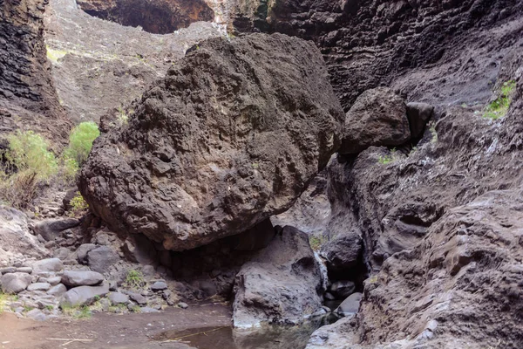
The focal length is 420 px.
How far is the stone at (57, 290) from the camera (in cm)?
537.9
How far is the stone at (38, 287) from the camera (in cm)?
531.8
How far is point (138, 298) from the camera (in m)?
6.049
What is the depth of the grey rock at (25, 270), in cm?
551.6
